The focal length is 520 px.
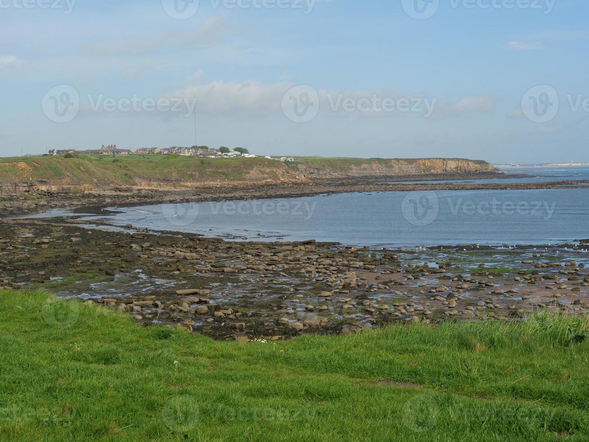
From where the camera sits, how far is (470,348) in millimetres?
9680

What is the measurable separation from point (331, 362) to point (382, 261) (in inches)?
799

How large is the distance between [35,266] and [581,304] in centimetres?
2403

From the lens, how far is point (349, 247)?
114ft

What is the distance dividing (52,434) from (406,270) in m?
21.5

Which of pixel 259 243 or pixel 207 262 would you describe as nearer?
pixel 207 262

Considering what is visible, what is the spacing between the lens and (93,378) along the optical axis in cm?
779

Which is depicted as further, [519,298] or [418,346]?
[519,298]

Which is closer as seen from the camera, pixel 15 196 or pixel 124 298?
pixel 124 298

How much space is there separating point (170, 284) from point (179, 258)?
23.3ft

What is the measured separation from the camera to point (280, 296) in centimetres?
2005

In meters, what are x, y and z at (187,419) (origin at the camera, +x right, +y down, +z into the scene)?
(-1.33, 2.47, 6.42)

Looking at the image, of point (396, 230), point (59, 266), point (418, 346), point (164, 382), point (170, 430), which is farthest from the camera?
point (396, 230)

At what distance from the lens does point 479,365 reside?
334 inches

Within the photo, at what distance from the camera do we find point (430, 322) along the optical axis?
15086 millimetres

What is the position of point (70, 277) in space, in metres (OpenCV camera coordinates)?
(-10.19, 2.57, 23.47)

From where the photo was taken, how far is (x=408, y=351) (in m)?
9.59

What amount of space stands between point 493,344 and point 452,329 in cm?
105

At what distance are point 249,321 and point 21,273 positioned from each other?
1392cm

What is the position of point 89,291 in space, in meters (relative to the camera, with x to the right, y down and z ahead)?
(-8.18, 2.82, 20.67)

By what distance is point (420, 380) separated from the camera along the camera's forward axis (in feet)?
26.7

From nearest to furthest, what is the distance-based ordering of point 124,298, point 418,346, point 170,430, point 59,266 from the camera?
1. point 170,430
2. point 418,346
3. point 124,298
4. point 59,266

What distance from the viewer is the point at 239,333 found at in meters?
14.2
